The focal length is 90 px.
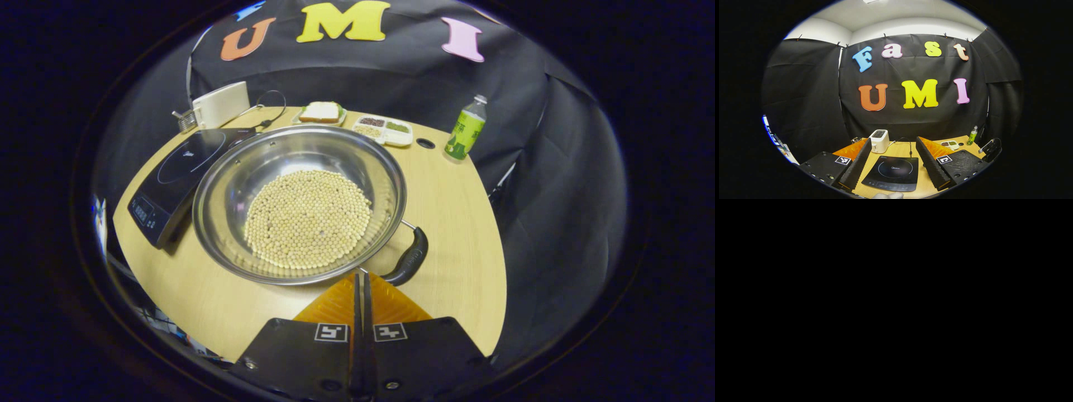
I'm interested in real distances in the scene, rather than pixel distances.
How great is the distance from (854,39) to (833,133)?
1.612 m

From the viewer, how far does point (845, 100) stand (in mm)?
886

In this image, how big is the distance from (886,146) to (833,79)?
932 mm

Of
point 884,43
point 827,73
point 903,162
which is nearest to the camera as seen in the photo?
point 903,162

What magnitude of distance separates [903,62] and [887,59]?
17.1cm

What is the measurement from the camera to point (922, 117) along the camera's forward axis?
31.56 inches

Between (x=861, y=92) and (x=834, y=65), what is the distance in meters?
0.533

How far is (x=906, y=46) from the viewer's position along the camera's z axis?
78.7 cm

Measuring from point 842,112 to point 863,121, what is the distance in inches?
11.15

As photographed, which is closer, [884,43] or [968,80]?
[968,80]

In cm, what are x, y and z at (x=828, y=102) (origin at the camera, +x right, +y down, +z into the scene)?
(-68.6, 1.9, 71.8)

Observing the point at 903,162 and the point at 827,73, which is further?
the point at 827,73

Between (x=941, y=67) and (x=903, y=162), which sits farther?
(x=941, y=67)

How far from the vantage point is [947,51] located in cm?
71.9

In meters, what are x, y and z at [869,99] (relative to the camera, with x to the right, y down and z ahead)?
(-0.259, -0.022, 0.861)

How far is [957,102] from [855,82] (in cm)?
109.4

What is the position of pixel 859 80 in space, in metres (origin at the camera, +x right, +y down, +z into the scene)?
(-0.386, -0.246, 0.872)

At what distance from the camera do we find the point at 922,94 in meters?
0.801

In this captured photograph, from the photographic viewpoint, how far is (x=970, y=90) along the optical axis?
2.197 ft

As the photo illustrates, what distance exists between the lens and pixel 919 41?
0.761 metres

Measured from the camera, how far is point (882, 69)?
839 millimetres

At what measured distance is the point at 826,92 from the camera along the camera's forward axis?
70.5 centimetres

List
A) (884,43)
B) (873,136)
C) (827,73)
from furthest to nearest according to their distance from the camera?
1. (884,43)
2. (827,73)
3. (873,136)
